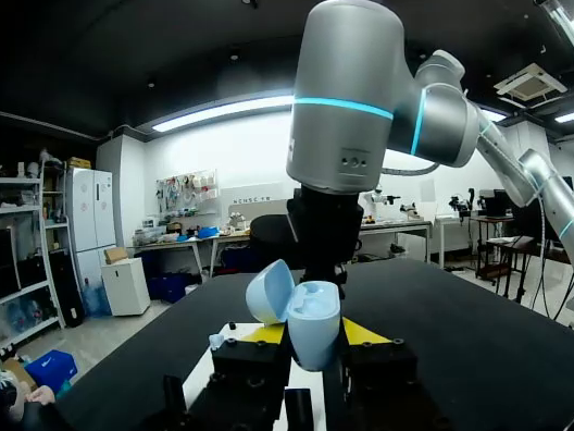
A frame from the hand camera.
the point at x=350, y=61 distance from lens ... 14.8 centimetres.
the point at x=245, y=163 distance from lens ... 325.6 centimetres.
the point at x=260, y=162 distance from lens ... 323.0 centimetres.
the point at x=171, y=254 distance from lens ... 313.4 centimetres.
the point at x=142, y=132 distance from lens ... 326.3 centimetres.
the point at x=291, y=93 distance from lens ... 273.1 centimetres.
